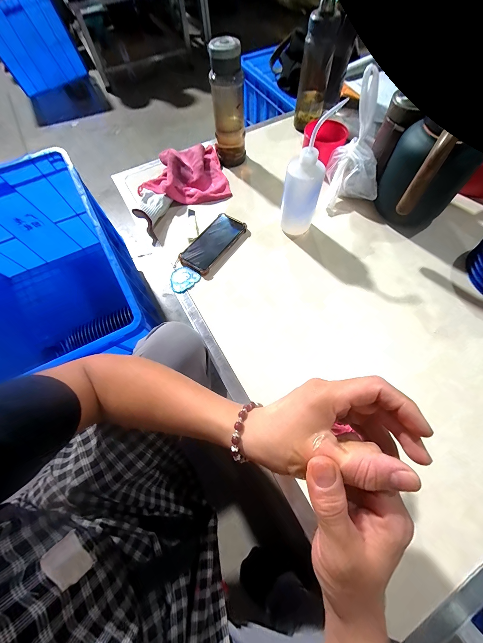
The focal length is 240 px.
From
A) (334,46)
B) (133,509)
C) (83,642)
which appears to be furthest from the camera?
(334,46)

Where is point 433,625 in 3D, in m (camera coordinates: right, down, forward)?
(0.228, 0.362, 0.289)

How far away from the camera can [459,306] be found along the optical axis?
464 mm

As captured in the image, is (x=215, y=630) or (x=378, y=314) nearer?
(x=215, y=630)

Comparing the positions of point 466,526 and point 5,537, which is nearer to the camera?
point 5,537

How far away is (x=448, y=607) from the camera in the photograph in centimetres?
29.3

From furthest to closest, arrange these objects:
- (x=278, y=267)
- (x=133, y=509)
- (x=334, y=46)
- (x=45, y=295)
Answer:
(x=45, y=295)
(x=334, y=46)
(x=278, y=267)
(x=133, y=509)

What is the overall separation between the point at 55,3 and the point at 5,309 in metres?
1.845

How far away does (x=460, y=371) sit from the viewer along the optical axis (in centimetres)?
41.0

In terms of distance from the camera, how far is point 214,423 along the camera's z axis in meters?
0.231

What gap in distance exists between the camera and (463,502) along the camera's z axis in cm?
33.4

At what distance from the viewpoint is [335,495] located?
0.546ft

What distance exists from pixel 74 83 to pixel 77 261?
160.1 centimetres

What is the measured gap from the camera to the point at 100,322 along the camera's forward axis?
0.809 meters

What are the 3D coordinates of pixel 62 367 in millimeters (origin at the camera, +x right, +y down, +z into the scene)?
(-223, 57, 304)

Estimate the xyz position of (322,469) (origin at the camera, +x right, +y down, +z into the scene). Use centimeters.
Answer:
(5.6, 10.3, 16.9)

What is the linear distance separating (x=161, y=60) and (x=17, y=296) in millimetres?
2137

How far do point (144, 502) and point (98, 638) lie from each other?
6.76 inches

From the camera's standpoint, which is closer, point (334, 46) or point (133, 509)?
point (133, 509)

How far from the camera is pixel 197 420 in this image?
24.3 centimetres

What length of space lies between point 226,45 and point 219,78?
49 millimetres

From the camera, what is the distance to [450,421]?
0.378 m

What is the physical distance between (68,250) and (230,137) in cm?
81.4
